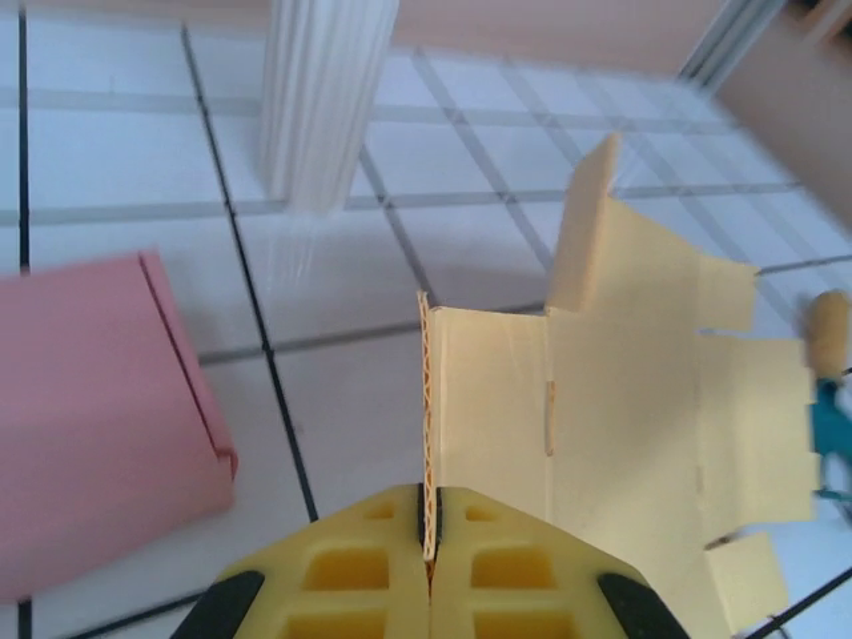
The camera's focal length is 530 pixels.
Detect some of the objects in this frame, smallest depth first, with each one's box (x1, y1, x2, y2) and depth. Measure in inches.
pink box: [0, 254, 237, 602]; 6.9 in
white fluted column: [261, 0, 398, 213]; 9.7 in

